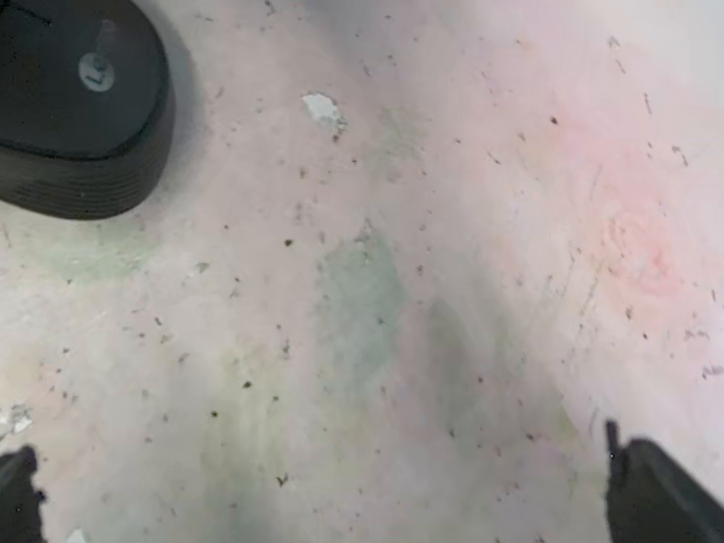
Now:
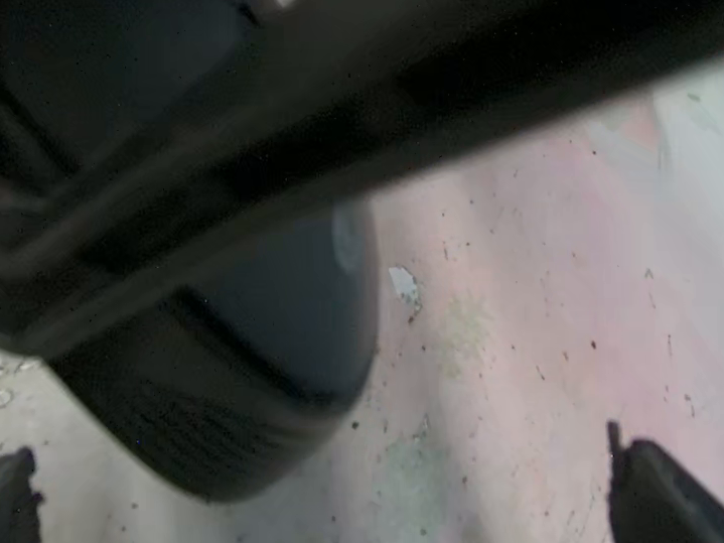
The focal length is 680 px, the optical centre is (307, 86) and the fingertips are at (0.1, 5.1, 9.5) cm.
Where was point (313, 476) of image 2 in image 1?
[250, 293]
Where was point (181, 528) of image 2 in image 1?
[118, 360]
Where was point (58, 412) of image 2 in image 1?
out of view
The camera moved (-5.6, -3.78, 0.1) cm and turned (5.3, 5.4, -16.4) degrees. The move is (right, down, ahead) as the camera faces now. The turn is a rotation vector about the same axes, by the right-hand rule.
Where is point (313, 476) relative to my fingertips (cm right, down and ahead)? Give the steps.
Same point in image 1: (250, 293)
Lens distortion: small
Corrected for the turn = (250, 293) rotated by (-5.3, -5.4, 16.4) degrees = (114, 332)
Parallax in x = 114 − 313 = -199 px
Pixels from centre = 114 − 307 = -193 px
Depth = (focal length × move right − pixels from centre × move ahead) ÷ parallax = (680 × (-5.6) − (-193) × 0.1) ÷ (-199) = (-3808 − (-19.3)) ÷ (-199) = -3788.7 ÷ (-199) = 19.0 cm
Right of the camera ≈ 0.2 cm
Down from the camera ≈ 10.1 cm
Offset = (right, down, depth) − fingertips = (0.2, 10.1, 19.0) − (0.1, 5.1, 9.5) = (0.1, 5.0, 9.5) cm
Between the fingers? no
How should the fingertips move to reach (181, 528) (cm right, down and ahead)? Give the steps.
Same point in image 1: (118, 360)
Lens distortion: small
Corrected for the turn = (118, 360) rotated by (-5.3, -5.4, 16.4) degrees = (-47, 367)
Parallax in x = -47 − 181 = -228 px
Pixels from centre = -47 − 307 = -354 px
Depth = (focal length × move right − pixels from centre × move ahead) ÷ parallax = (680 × (-5.6) − (-354) × 0.1) ÷ (-228) = (-3808 − (-35.4)) ÷ (-228) = -3772.6 ÷ (-228) = 16.5 cm
Right of the camera ≈ -3.1 cm
Down from the camera ≈ 10.0 cm
Offset = (right, down, depth) − fingertips = (-3.1, 10.0, 16.5) − (0.1, 5.1, 9.5) = (-3.2, 4.9, 7.0) cm
Between the fingers? no
